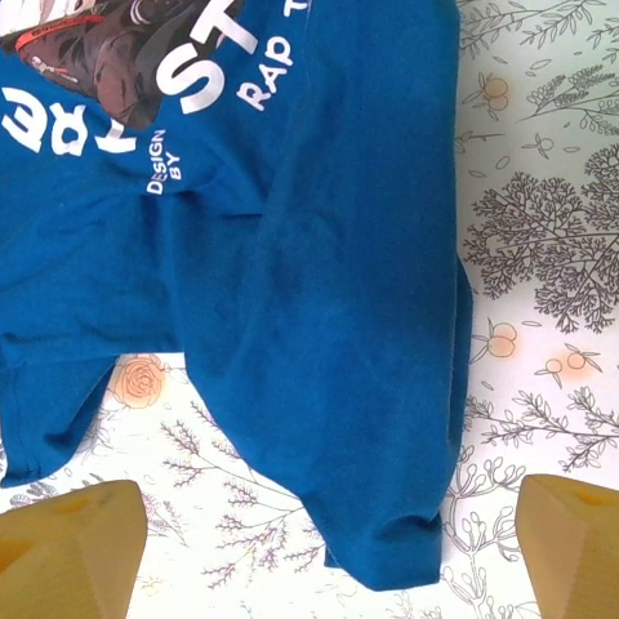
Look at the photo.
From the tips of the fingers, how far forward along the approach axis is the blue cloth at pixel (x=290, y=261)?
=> The axial distance from the jaws to the blue cloth at pixel (x=290, y=261) is 13.8 cm.
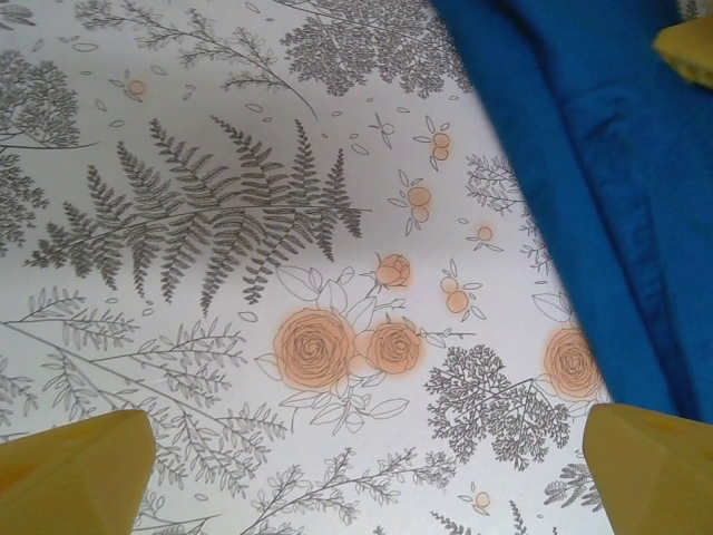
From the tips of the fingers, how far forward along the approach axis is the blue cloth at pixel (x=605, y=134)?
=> The axial distance from the jaws to the blue cloth is 20.2 cm.
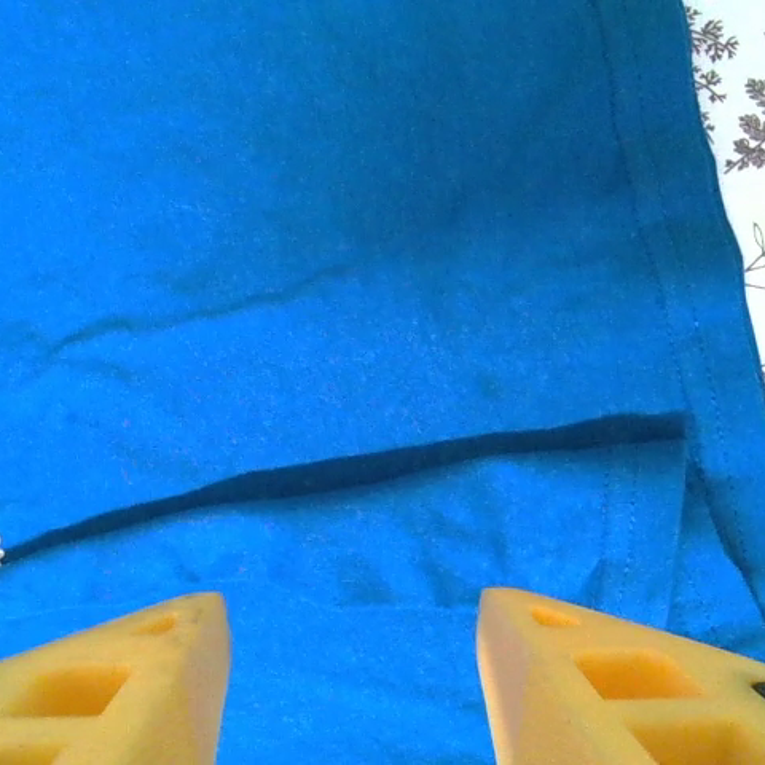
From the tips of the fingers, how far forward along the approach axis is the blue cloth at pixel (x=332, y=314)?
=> The axial distance from the jaws to the blue cloth is 10.7 cm.
